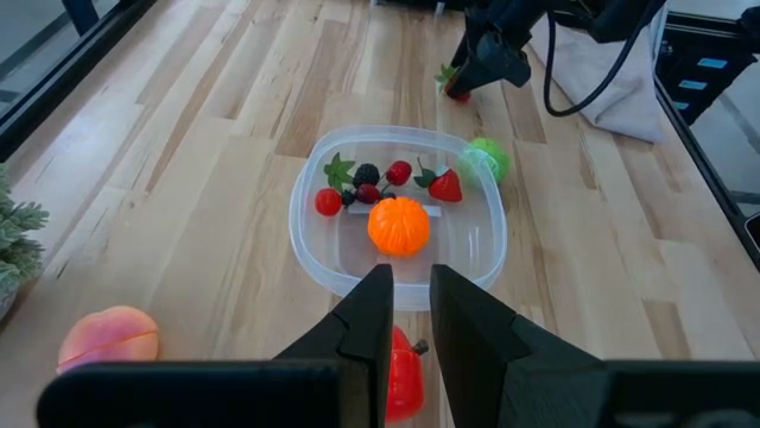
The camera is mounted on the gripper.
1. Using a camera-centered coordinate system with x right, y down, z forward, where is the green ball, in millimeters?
(98, -63, 372)
